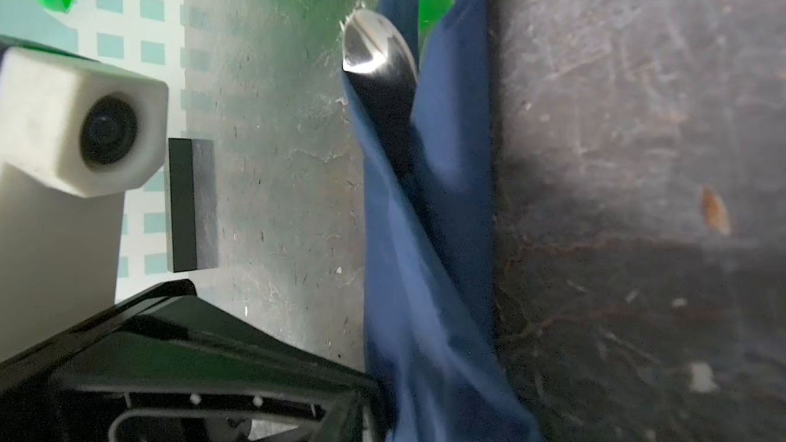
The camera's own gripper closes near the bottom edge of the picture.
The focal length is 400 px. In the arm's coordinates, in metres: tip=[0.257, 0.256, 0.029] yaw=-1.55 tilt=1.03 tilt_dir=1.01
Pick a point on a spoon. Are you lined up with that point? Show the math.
Spoon: pixel (378, 63)
Where the gripper would land if lowered straight down: (431, 416)
Error right in the picture ≈ -0.016 m
Error up in the picture ≈ 0.083 m
Picture right, in the arm's axes = (cos(yaw), sin(yaw)) = (cos(-1.55), sin(-1.55)) = (0.021, -1.000)
Picture up, in the arm's axes = (-sin(yaw), cos(yaw)) = (1.000, 0.021)
Move = error right * picture right + error up * picture up = -0.016 * (0.021, -1.000) + 0.083 * (1.000, 0.021) = (0.083, 0.018) m
Goal = tip + move = (0.257, 0.256) + (0.083, 0.018) = (0.340, 0.274) m
Distance to move = sqrt(0.083^2 + 0.018^2) = 0.085 m
Lined up (within 0.02 m)? 0.085 >= 0.02, so no
